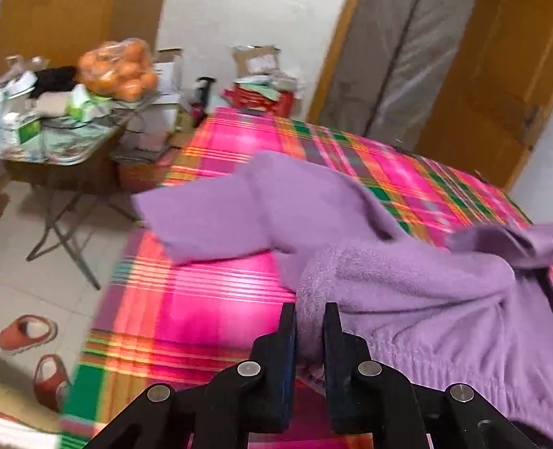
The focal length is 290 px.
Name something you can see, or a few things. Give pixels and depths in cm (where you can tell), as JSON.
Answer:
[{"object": "purple fleece garment", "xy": [434, 289]}, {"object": "wooden door", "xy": [506, 64], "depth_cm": 93.6}, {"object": "folding table", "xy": [42, 150]}]

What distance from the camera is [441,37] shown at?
1433mm

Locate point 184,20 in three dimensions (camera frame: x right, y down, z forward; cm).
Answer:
(-53.8, -110.3, 127.3)

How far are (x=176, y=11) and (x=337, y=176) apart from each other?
158.0cm

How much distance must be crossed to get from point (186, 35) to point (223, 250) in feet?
5.218

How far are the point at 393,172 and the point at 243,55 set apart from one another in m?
1.190

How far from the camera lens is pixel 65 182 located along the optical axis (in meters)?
1.228

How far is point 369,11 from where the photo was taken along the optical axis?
1396 millimetres

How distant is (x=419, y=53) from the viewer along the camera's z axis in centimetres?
152.6

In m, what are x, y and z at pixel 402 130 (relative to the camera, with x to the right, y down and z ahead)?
(0.871, -0.678, 1.875)

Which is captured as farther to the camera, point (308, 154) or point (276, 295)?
point (308, 154)

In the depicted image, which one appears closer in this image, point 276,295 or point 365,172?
point 276,295

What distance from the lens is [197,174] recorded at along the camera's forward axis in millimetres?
331

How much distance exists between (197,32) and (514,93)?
160.6 centimetres

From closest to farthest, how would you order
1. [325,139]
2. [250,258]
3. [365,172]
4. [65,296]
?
[250,258]
[365,172]
[325,139]
[65,296]

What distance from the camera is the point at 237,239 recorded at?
0.249 meters

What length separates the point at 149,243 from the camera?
9.25 inches

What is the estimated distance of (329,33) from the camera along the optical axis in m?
1.305
